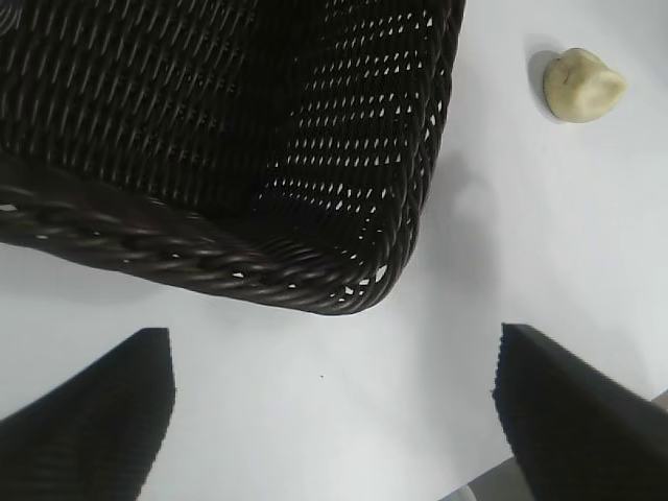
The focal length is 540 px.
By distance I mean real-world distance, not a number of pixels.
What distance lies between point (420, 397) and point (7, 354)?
24.2cm

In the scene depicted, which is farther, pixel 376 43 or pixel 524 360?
pixel 376 43

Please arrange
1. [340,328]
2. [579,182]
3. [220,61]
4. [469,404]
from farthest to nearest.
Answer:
[579,182] > [469,404] > [340,328] > [220,61]

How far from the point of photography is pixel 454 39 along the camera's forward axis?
9.57 inches

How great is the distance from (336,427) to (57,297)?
0.172m

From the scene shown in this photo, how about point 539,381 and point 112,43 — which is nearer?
point 539,381

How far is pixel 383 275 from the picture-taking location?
0.222 metres

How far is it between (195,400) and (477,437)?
0.700ft

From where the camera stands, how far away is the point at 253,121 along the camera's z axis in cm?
30.1

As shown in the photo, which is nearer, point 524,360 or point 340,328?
point 524,360

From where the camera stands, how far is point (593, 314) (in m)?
0.477

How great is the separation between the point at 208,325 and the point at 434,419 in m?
0.175

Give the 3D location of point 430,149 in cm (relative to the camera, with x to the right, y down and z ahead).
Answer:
(3.9, -3.8, 23.5)

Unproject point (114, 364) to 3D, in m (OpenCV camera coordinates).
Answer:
(-0.041, 0.023, 0.098)

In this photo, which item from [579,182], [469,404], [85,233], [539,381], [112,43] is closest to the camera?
[539,381]

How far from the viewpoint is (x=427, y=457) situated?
0.363m

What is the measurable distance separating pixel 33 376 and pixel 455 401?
263 millimetres

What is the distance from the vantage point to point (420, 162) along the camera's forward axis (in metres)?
0.233

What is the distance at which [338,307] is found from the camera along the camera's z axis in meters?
0.207

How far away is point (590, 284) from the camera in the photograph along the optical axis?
477 millimetres

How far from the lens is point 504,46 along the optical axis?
1.422 feet

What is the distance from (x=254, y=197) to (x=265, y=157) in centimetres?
2.5

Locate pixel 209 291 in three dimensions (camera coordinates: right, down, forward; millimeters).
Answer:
(-43, 18, 179)
